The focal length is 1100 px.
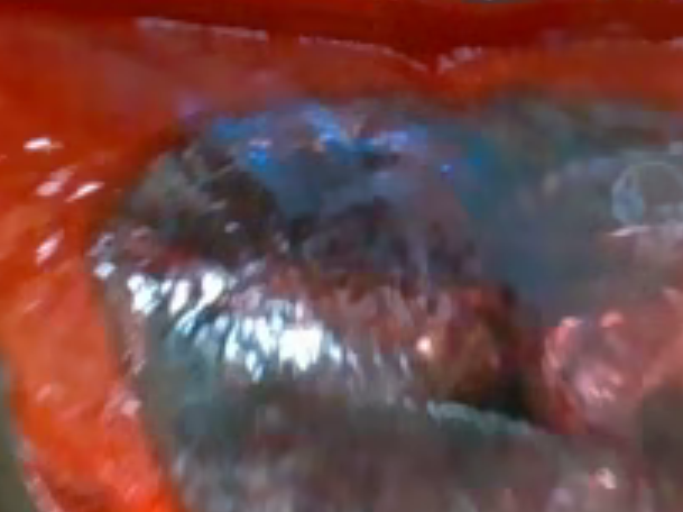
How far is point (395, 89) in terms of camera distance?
0.370 feet

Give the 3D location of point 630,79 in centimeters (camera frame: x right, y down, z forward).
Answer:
(2.8, -1.7, 11.4)

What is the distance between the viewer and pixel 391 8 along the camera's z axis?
0.381ft

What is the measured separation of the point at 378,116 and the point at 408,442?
0.033 m

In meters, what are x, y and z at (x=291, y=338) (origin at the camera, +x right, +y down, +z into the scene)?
(-0.005, 0.008, 0.110)

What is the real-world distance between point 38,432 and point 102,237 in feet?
0.083

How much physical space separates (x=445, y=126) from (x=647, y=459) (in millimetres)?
39

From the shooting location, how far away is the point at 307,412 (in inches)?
4.36

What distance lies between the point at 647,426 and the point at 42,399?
6.4 cm

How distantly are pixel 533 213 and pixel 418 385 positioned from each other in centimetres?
2.0

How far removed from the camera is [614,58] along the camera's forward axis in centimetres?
11.5

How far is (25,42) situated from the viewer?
0.370 ft

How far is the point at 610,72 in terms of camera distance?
114mm

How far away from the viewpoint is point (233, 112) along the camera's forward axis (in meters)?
0.112

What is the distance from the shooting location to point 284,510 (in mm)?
113

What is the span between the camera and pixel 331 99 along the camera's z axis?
0.112 m

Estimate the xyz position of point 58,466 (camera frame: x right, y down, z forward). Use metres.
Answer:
(-0.032, 0.024, 0.121)

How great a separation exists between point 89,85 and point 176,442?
0.038 meters
